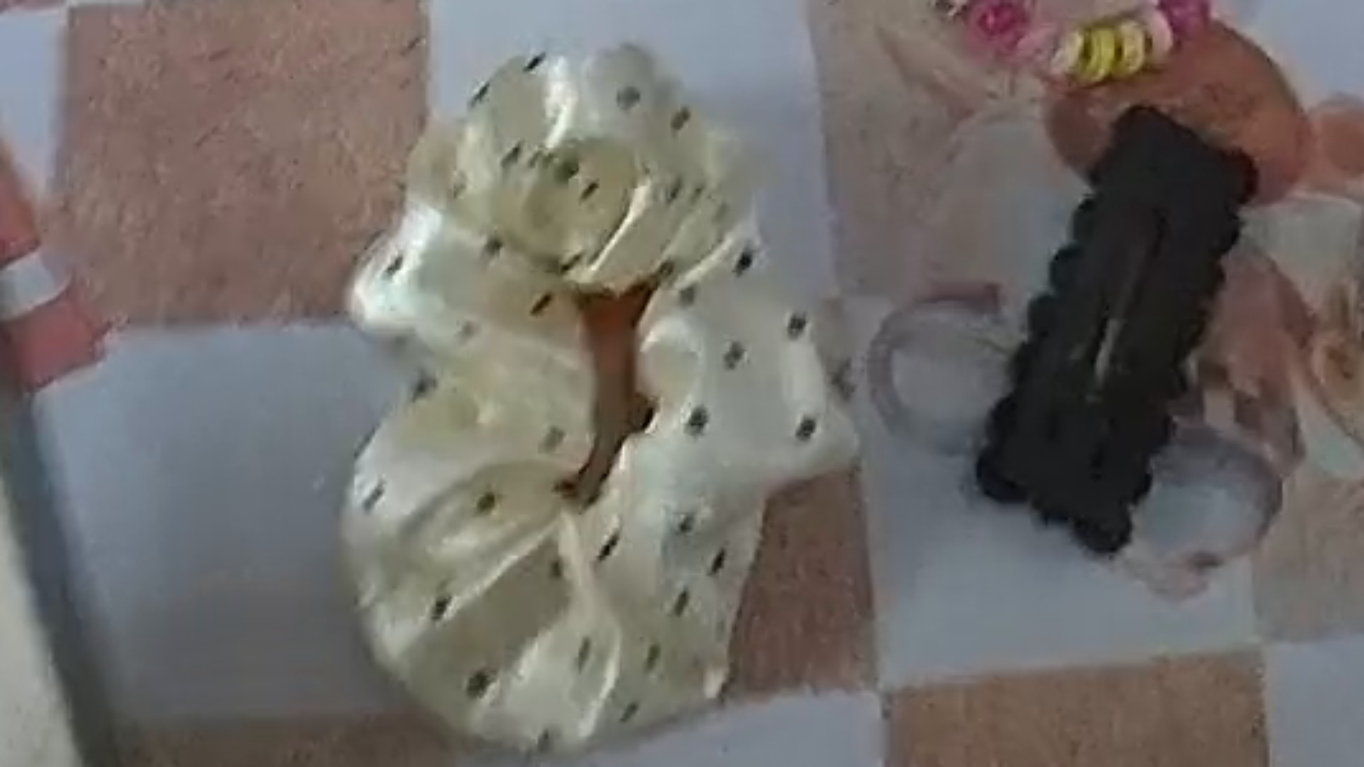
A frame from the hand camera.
Should I tell a person facing the camera to turn to their left from the cream scrunchie to find the black hair clip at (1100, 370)?

yes

Measuring sideways from the black hair clip, which edge of the frame, left or right, could a ruler reach in the shortest distance?

right

If this picture were rotated 90 degrees counterclockwise, which of the black hair clip or the cream scrunchie would be further left?

the black hair clip

